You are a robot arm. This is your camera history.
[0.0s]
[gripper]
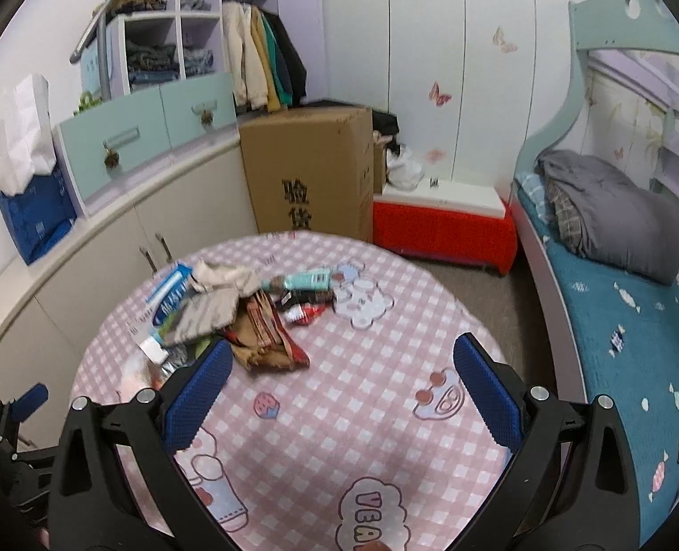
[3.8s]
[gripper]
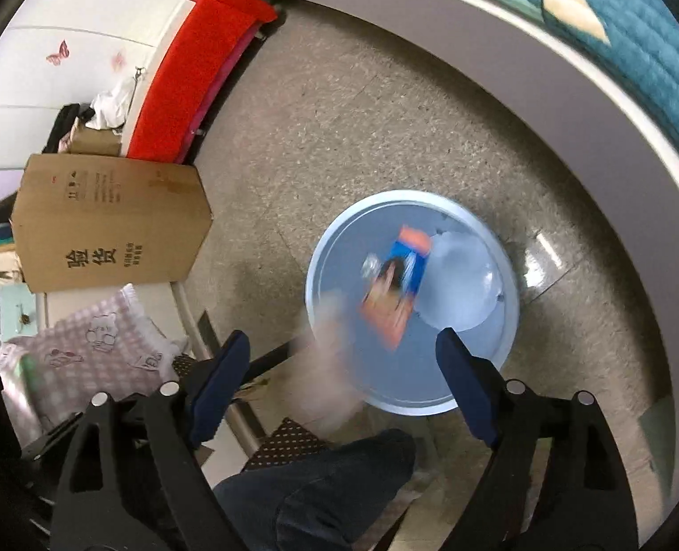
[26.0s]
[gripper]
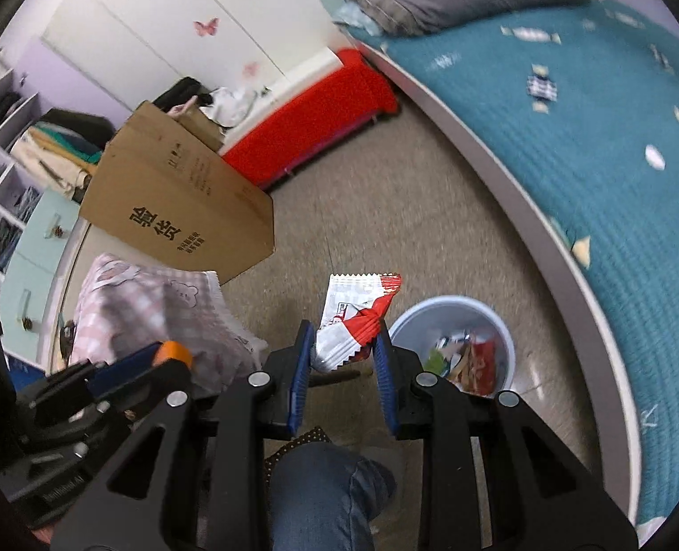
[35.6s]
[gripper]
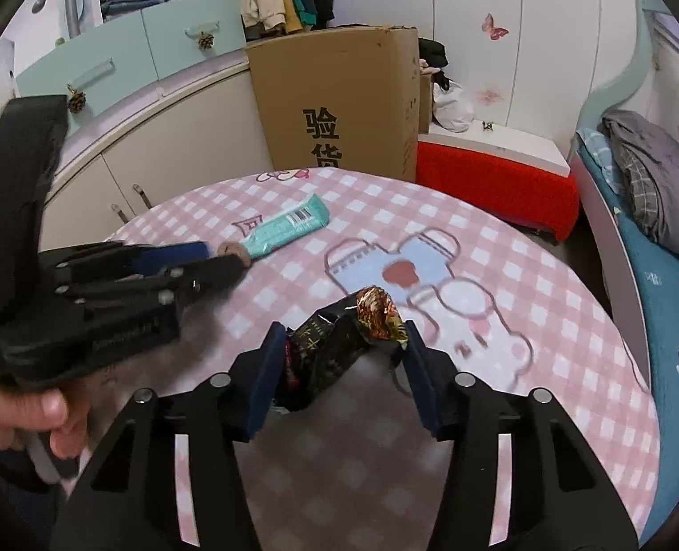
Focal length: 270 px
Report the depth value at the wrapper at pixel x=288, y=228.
roughly 18.5 cm

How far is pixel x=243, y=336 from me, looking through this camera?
roughly 14.5 cm

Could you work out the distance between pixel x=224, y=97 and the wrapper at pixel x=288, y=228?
roughly 69.4 cm

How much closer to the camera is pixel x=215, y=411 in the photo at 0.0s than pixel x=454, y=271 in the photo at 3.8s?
19.1 cm

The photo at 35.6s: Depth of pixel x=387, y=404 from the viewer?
roughly 11.5 cm

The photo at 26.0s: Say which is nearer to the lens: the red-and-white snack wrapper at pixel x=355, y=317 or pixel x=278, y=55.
the red-and-white snack wrapper at pixel x=355, y=317

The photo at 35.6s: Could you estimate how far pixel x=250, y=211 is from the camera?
roughly 21.4 cm

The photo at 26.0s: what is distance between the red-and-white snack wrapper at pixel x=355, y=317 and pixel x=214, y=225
roughly 102.6 cm

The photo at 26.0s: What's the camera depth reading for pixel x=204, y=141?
roughly 102.6 cm

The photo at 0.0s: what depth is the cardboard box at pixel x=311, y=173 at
roughly 91.9 cm

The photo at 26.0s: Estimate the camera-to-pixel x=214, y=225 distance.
roughly 99.0 cm

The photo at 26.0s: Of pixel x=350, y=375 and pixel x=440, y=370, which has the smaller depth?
pixel x=440, y=370

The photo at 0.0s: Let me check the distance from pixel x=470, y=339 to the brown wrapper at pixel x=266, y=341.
roughly 19.8 cm

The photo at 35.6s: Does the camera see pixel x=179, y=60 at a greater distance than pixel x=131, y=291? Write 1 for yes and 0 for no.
1

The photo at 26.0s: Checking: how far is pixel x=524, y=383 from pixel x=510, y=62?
roughly 74.9 cm

